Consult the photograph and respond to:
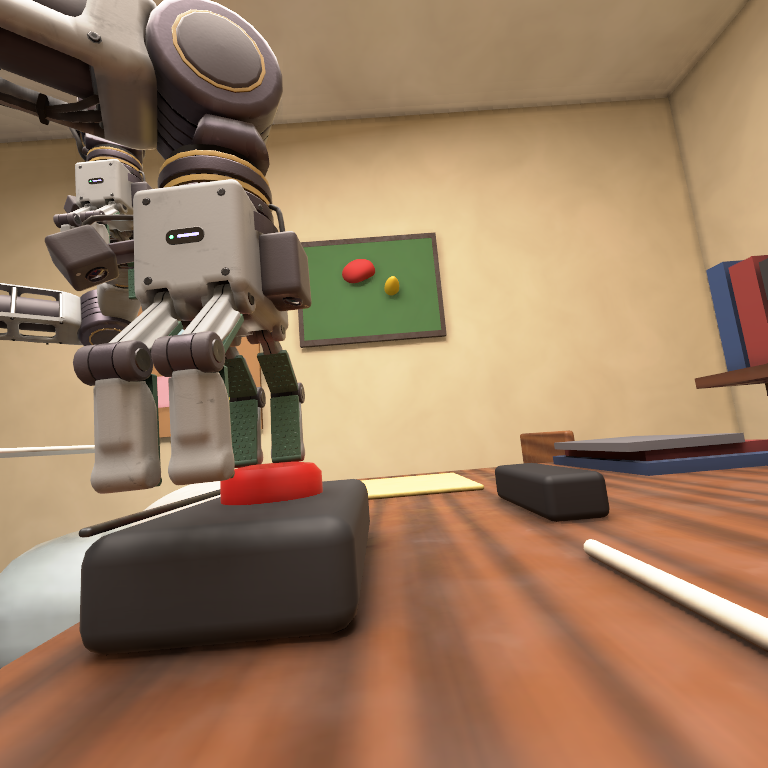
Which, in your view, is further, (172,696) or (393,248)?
(393,248)

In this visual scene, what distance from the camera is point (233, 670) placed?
0.148 metres

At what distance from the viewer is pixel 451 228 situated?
220.1 cm

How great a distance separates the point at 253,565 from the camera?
166 mm

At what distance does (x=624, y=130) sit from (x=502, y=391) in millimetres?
1719

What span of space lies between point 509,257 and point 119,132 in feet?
7.189

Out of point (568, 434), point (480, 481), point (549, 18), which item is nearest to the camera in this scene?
point (480, 481)

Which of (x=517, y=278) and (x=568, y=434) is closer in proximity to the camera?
(x=568, y=434)

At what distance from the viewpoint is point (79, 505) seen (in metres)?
1.967

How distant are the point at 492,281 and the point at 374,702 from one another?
7.280 feet

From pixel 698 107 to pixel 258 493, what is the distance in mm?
3028

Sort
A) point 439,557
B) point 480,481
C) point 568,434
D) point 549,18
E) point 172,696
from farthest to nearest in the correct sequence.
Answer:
point 549,18, point 568,434, point 480,481, point 439,557, point 172,696

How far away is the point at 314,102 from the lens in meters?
2.166

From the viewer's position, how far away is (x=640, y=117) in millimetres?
2313

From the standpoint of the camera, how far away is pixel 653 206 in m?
2.230

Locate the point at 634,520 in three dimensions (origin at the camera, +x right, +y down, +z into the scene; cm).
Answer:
(20.5, 11.2, 32.3)

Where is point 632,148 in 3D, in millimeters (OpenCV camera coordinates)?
(1435, -1360, 2283)

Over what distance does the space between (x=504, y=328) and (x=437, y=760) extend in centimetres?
215.2

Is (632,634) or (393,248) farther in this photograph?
(393,248)

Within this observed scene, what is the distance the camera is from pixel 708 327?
2.127 m

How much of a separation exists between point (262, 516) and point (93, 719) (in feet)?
0.273

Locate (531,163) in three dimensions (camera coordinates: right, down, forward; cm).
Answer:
(84.5, -126.3, 226.4)

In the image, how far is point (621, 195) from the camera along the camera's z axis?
2.238 meters
